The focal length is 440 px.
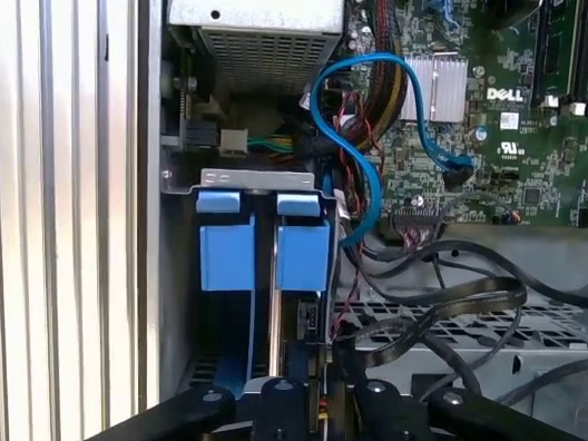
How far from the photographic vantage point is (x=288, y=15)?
0.158m

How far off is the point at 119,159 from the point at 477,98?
0.260 m

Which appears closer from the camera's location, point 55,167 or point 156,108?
point 156,108

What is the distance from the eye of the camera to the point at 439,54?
302mm

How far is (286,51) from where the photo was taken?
7.30 inches

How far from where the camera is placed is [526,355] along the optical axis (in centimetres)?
25.0

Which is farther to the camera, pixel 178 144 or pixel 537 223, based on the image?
pixel 537 223

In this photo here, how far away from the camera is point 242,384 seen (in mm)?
231

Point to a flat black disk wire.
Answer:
[450, 291]

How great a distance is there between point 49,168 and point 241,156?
17.3cm

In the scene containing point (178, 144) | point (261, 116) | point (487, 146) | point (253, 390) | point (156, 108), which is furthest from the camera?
point (487, 146)

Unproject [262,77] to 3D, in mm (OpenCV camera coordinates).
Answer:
(-17, -77, 236)

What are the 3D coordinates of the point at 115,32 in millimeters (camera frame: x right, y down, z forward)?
(-128, -134, 310)

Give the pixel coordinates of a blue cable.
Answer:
(352,149)

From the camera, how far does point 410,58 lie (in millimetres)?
299

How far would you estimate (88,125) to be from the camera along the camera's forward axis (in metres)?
0.315

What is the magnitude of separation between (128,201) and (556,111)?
1.028 feet

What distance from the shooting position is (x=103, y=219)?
32.2 cm

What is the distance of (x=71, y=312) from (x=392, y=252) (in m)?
0.243
